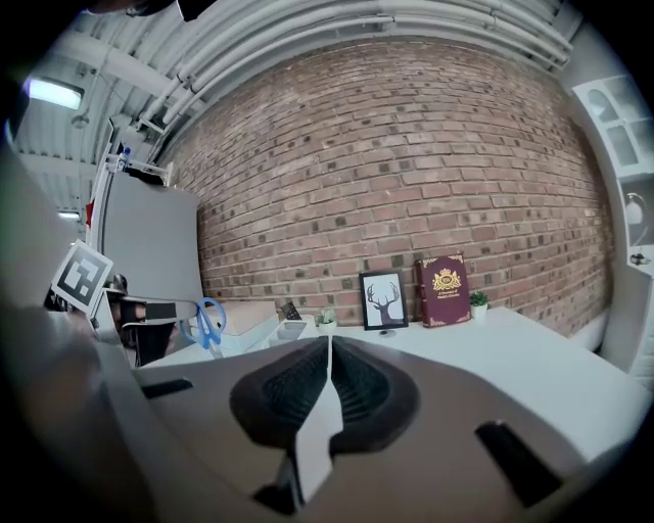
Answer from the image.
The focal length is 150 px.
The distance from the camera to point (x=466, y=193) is 44.3 centimetres.
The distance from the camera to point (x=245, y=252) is 70.8 centimetres.
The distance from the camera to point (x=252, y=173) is 68.6 centimetres.
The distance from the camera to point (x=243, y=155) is 70.4 centimetres.
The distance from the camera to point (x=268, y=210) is 66.2 centimetres.
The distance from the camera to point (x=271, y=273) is 66.9 centimetres.
